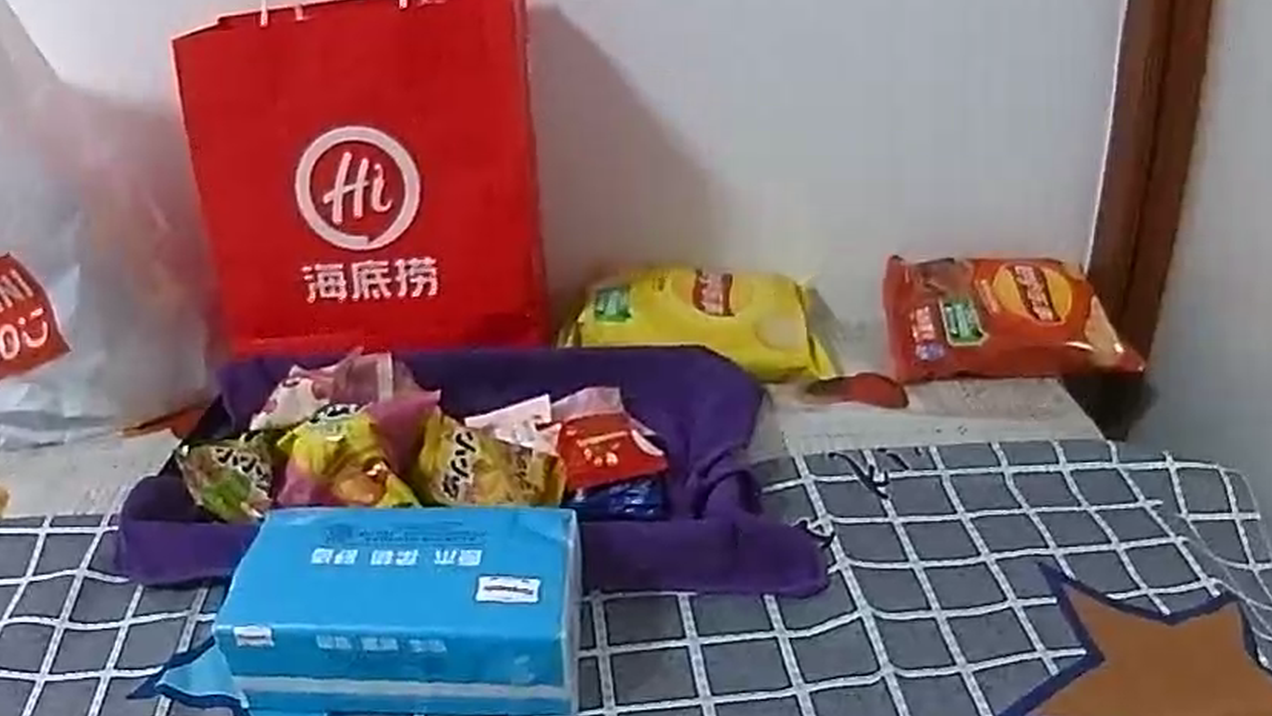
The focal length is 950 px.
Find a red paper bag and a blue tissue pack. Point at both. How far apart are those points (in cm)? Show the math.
Red paper bag: at (357, 132), depth ≈ 54.2 cm
Blue tissue pack: at (347, 610), depth ≈ 37.9 cm
Gap across the image ≈ 27.9 cm
Depth gap = 54.2 − 37.9 = 16.3 cm
Total distance = √(gap across the image² + depth gap²) = √(27.9² + 16.3²) = 32.3 cm
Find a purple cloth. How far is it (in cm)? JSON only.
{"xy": [715, 541], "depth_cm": 45.9}
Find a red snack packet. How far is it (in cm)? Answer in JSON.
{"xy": [962, 320], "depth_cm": 66.4}
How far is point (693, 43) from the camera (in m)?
0.624
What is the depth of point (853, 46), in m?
0.629
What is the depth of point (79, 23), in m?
0.558
